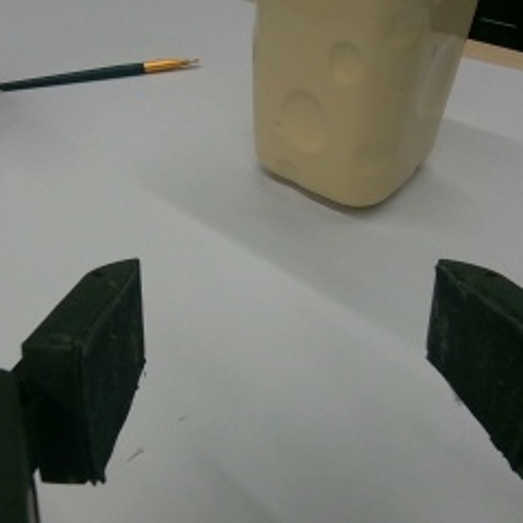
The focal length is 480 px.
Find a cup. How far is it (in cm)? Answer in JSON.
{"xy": [351, 92], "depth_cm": 19.5}
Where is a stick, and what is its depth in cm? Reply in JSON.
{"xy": [94, 73], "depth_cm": 36.8}
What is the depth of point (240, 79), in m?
0.358
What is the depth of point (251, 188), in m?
0.261
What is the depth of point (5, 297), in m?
0.209
